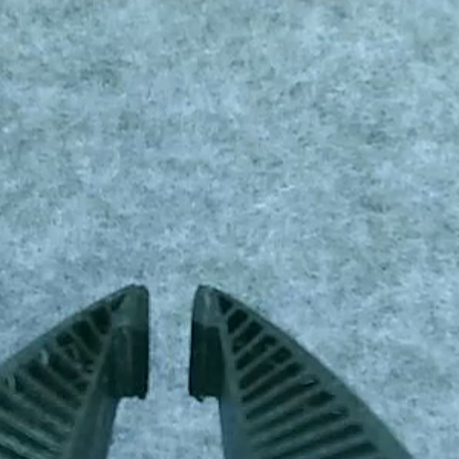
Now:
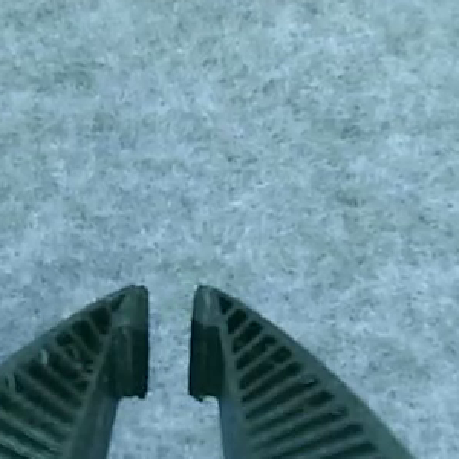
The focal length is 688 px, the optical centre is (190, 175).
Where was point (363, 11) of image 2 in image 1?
[392, 16]
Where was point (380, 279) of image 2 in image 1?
[403, 286]
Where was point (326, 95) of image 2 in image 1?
[353, 100]
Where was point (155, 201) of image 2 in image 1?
[179, 201]
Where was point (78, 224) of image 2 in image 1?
[102, 222]
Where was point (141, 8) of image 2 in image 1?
[169, 7]
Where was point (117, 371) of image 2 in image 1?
on the gripper
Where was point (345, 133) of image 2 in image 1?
[370, 139]
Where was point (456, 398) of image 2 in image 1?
out of view
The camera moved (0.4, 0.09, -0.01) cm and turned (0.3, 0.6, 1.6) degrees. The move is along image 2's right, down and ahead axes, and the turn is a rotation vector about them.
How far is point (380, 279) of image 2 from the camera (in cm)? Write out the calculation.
Match in image 1: (403, 286)
Lens distortion: small
With the camera's turn undone = (403, 286) rotated by (-0.3, -0.6, -1.6) degrees = (398, 283)
Parallax in x = 398 - 380 = 18 px
Pixels from centre = 398 - 190 = 208 px
Depth = (focal length · move right - pixels from centre · move ahead) / parallax = (688 · 0.4 - 208 · (-0.01)) / 18 = (275.2 - (-2.08)) / 18 = 277.28 / 18 = 15.4 cm
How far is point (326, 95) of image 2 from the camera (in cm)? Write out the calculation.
Match in image 1: (353, 100)
Lens distortion: small
With the camera's turn undone = (353, 100) rotated by (-0.3, -0.6, -1.6) degrees = (343, 99)
Parallax in x = 343 - 326 = 17 px
Pixels from centre = 343 - 190 = 153 px
Depth = (focal length · move right - pixels from centre · move ahead) / parallax = (688 · 0.4 - 153 · (-0.01)) / 17 = (275.2 - (-1.53)) / 17 = 276.73 / 17 = 16.3 cm
